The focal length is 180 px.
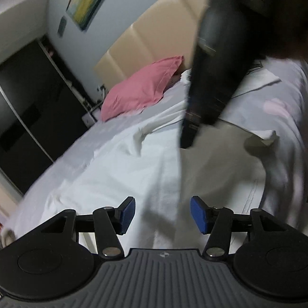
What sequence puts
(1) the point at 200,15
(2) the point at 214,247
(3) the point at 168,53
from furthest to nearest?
(3) the point at 168,53, (1) the point at 200,15, (2) the point at 214,247

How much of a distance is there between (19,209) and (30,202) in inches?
12.13

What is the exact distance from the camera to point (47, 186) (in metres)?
0.955

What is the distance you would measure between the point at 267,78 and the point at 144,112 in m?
0.582

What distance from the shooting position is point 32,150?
6.816 feet

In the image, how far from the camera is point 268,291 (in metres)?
0.032

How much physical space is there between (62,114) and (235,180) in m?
2.628

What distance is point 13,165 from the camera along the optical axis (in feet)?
6.268

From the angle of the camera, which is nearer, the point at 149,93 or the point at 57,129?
the point at 149,93

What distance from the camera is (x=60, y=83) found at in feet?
7.380

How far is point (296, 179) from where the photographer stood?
0.637 feet

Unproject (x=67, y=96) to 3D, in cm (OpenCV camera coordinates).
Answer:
(-130.8, -86.3, 232.3)

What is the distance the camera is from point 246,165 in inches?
8.10

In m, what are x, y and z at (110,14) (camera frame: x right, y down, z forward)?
(-0.395, -1.215, 1.144)

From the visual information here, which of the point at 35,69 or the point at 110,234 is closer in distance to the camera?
the point at 110,234

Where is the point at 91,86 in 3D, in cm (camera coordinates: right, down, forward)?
(-90.5, -96.0, 229.4)

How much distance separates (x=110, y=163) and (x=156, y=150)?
180 millimetres

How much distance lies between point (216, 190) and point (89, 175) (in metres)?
0.467

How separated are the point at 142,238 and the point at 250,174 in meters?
0.171

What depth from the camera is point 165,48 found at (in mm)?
1015

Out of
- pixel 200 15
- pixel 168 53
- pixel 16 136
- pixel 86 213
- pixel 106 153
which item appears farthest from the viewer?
pixel 16 136

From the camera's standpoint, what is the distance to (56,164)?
4.438ft
